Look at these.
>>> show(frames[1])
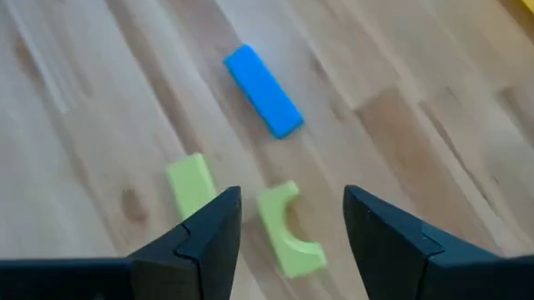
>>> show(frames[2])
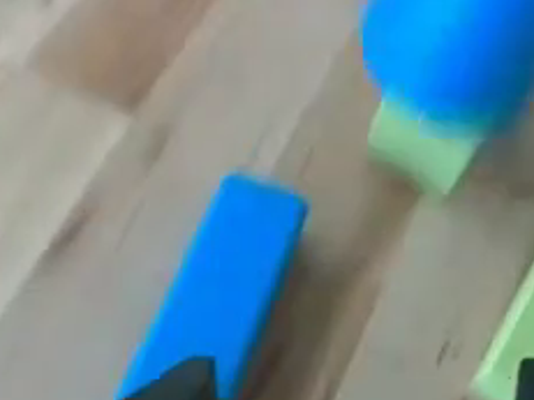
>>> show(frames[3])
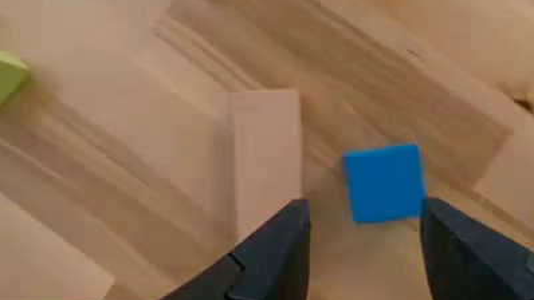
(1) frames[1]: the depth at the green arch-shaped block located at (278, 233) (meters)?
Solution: ~0.202 metres.
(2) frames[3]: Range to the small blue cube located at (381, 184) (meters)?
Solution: ~0.182 metres.
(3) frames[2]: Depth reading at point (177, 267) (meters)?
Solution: ~0.209 metres.
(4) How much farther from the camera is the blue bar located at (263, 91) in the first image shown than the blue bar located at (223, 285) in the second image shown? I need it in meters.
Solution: 0.029 metres.
